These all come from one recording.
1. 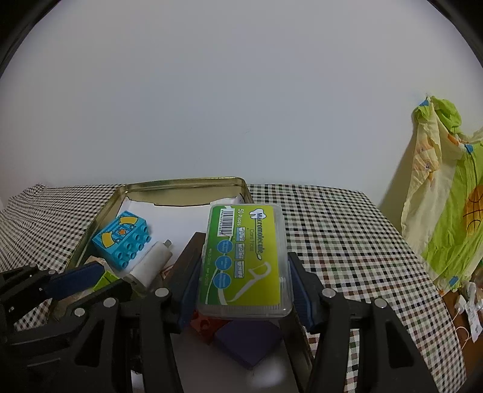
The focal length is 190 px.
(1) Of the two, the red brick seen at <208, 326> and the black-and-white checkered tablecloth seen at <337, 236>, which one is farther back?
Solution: black-and-white checkered tablecloth
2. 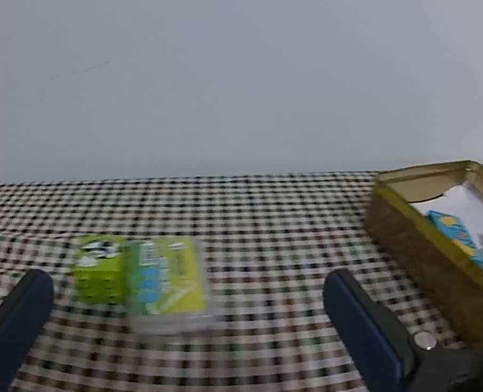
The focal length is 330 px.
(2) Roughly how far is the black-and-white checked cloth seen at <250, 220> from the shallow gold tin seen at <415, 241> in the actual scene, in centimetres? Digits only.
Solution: 14.7
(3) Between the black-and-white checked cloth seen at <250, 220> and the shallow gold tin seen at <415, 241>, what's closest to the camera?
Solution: shallow gold tin
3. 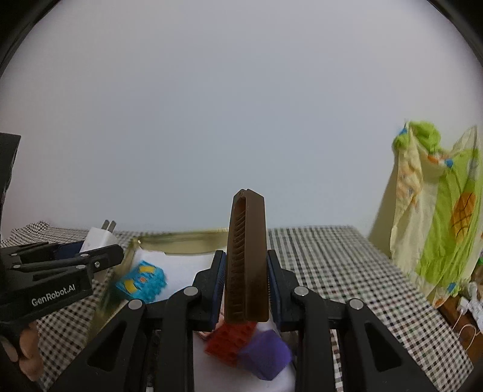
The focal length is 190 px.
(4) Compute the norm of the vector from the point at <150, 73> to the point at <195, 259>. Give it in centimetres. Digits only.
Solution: 37.7
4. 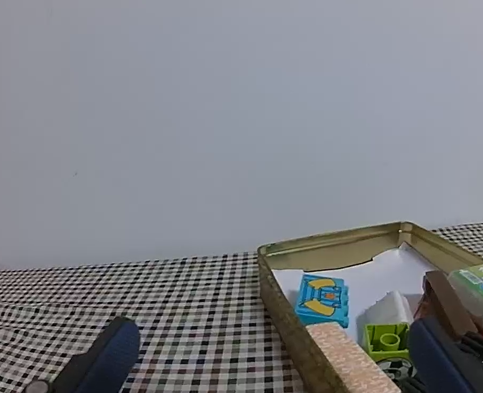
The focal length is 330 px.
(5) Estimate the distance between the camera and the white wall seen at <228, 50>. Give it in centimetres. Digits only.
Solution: 37.7
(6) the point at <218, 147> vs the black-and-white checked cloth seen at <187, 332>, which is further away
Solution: point at <218, 147>
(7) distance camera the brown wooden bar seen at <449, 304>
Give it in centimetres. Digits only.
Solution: 19.3
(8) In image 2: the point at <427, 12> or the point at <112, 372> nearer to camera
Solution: point at <112, 372>
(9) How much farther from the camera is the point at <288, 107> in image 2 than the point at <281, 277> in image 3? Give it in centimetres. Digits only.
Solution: 27.0
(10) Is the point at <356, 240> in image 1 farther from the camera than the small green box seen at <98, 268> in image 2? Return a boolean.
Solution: True
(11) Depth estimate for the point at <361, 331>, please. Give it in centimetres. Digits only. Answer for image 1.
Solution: 6.0
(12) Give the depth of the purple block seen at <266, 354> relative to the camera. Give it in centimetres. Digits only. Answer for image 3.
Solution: 11.7
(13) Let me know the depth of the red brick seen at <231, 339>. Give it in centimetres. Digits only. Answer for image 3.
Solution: 13.1
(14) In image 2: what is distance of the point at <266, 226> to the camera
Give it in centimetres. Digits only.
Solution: 28.9
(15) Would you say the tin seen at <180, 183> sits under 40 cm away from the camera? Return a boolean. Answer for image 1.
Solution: True
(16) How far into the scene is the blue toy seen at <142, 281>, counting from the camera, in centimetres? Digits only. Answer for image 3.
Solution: 19.1
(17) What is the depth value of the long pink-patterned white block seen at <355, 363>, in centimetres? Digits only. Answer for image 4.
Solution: 14.7
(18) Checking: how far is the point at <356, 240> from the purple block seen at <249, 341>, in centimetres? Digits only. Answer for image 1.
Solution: 21.9
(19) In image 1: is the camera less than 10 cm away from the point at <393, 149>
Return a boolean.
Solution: False
